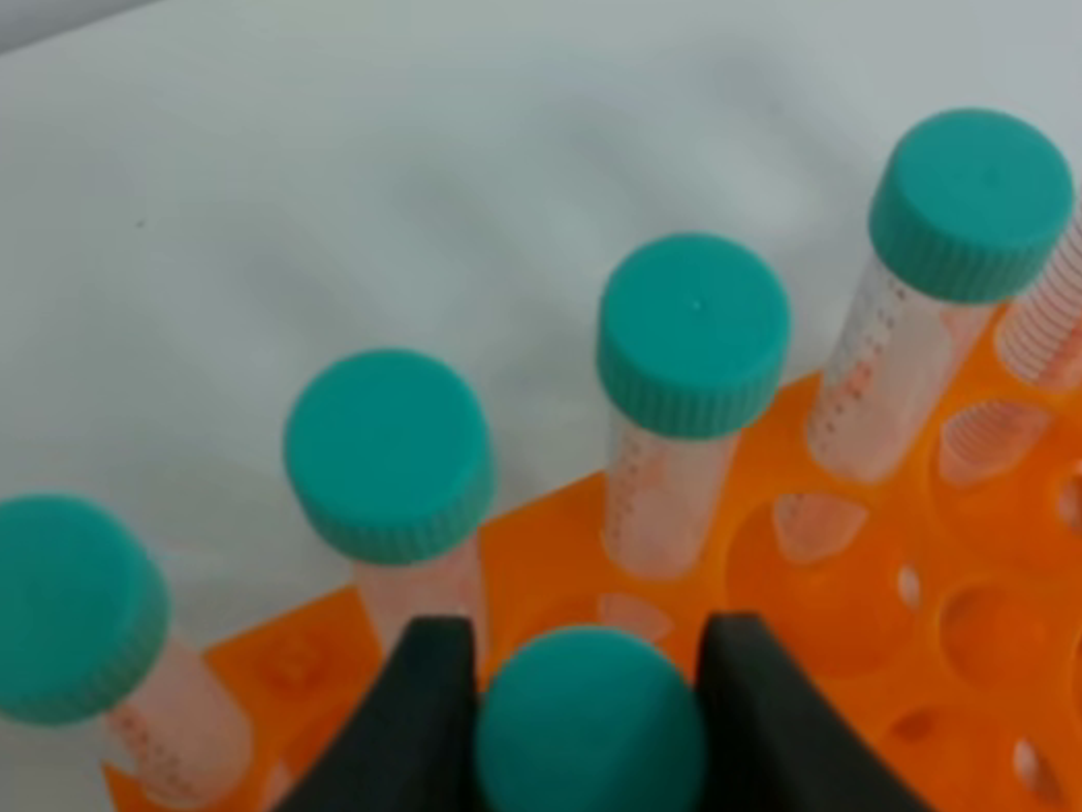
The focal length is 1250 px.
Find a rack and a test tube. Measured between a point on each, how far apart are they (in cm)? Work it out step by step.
Rack: pixel (1039, 666), depth ≈ 18.7 cm
Test tube: pixel (589, 742), depth ≈ 10.5 cm
Offset in the image plane ≈ 7.0 cm
Depth offset = 18.7 - 10.5 = 8.2 cm
Distance = √(offset in the image plane² + depth offset²) = √(7.0² + 8.2²) = 10.8 cm
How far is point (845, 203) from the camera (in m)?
0.30
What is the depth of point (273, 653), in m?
0.17
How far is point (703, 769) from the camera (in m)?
0.11
